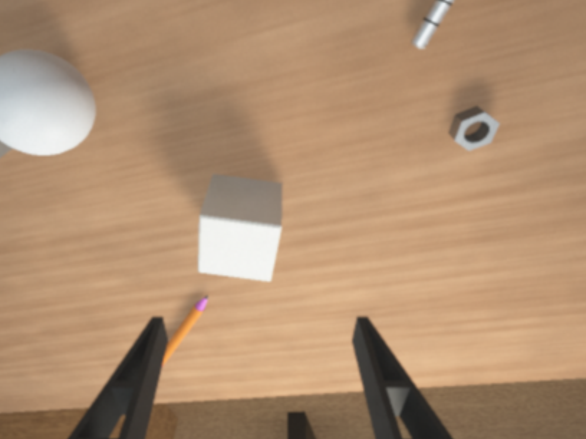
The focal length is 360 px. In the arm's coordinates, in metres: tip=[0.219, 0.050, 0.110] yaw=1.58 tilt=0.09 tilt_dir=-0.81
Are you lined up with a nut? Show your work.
Nut: pixel (478, 134)
Where the gripper would land: (265, 244)
Gap right in the image ≈ 0.096 m
Gap up in the image ≈ 0.043 m
Image right, in the arm's axes = (cos(yaw), sin(yaw)) = (cos(1.58), sin(1.58)) = (-0.009, 1.000)
Image up, in the arm's axes = (-sin(yaw), cos(yaw)) = (-1.000, -0.009)
Move = gap right × image right + gap up × image up = 0.096 × (-0.009, 1.000) + 0.043 × (-1.000, -0.009) = (-0.044, 0.096) m
Goal = tip + move = (0.219, 0.050) + (-0.044, 0.096) = (0.175, 0.146) m
Length of the move = √((-0.044)² + 0.096²) = 0.106 m
Lined up (within 0.02 m)? 0.106 ≥ 0.02, so no
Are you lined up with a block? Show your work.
Block: pixel (240, 227)
Where the gripper would land: (265, 244)
Gap right in the image ≈ -0.012 m
Gap up in the image ≈ 0.010 m
Image right, in the arm's axes = (cos(yaw), sin(yaw)) = (cos(1.58), sin(1.58)) = (-0.009, 1.000)
Image up, in the arm's axes = (-sin(yaw), cos(yaw)) = (-1.000, -0.009)
Move = gap right × image right + gap up × image up = -0.012 × (-0.009, 1.000) + 0.010 × (-1.000, -0.009) = (-0.010, -0.012) m
Goal = tip + move = (0.219, 0.050) + (-0.010, -0.012) = (0.209, 0.038) m
Length of the move = √((-0.010)² + (-0.012)²) = 0.016 m
Lined up (within 0.02 m)? 0.016 < 0.02, so yes
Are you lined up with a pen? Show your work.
Pen: pixel (184, 327)
Where the gripper would land: (265, 244)
Gap right in the image ≈ -0.061 m
Gap up in the image ≈ -0.115 m
Image right, in the arm's axes = (cos(yaw), sin(yaw)) = (cos(1.58), sin(1.58)) = (-0.009, 1.000)
Image up, in the arm's axes = (-sin(yaw), cos(yaw)) = (-1.000, -0.009)
Move = gap right × image right + gap up × image up = -0.061 × (-0.009, 1.000) + (-0.115) × (-1.000, -0.009) = (0.116, -0.060) m
Goal = tip + move = (0.219, 0.050) + (0.116, -0.060) = (0.335, -0.010) m
Length of the move = √(0.116² + (-0.060)²) = 0.131 m
Lined up (within 0.02 m)? 0.131 ≥ 0.02, so no
